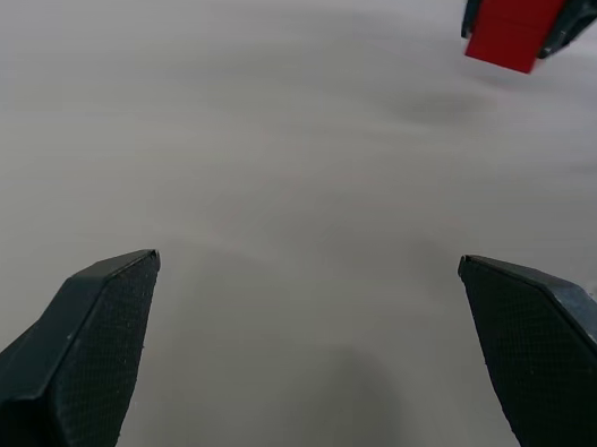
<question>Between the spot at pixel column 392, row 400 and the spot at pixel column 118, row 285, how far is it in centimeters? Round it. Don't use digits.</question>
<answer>Six centimetres</answer>
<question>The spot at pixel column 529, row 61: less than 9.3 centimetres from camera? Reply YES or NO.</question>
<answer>NO</answer>
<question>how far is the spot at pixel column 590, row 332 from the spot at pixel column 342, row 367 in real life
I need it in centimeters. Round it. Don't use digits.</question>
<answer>Five centimetres</answer>
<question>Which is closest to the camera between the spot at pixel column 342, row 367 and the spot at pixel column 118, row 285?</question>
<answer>The spot at pixel column 118, row 285</answer>
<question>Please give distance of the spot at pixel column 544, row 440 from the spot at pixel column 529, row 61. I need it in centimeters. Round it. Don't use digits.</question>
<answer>Eighteen centimetres</answer>
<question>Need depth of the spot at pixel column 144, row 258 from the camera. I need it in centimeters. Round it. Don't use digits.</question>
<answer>Nine centimetres</answer>
